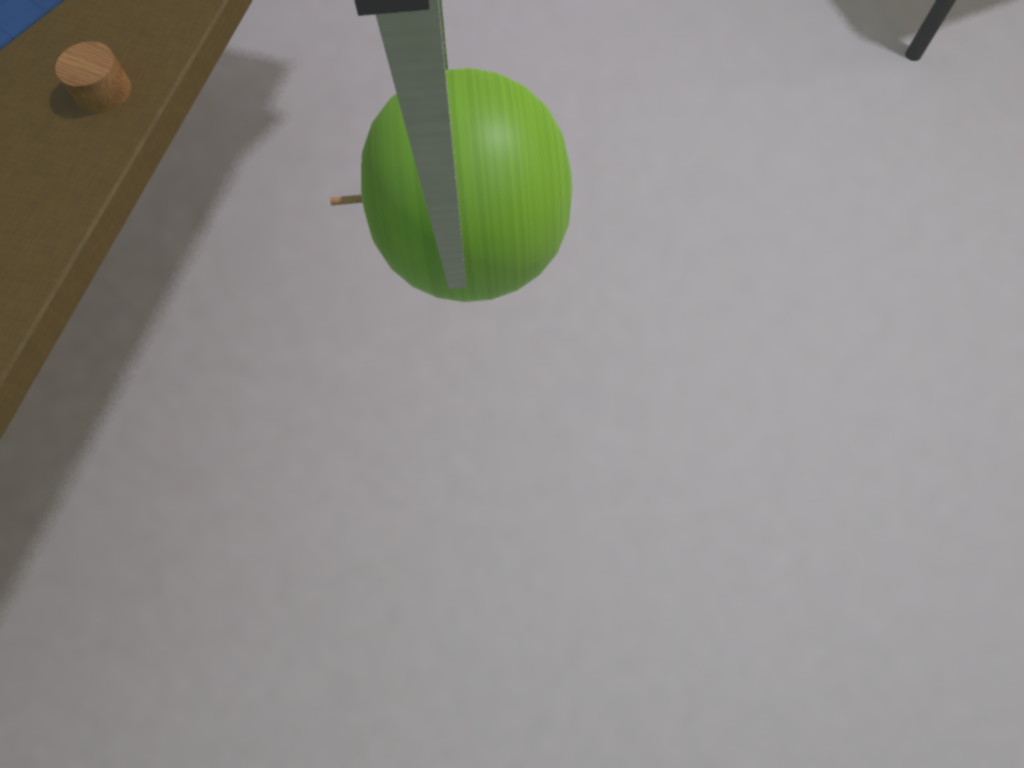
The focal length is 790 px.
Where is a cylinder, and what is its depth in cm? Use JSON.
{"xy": [93, 77], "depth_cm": 56.1}
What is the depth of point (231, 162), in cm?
131.6
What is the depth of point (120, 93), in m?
0.580
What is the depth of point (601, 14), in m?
1.430
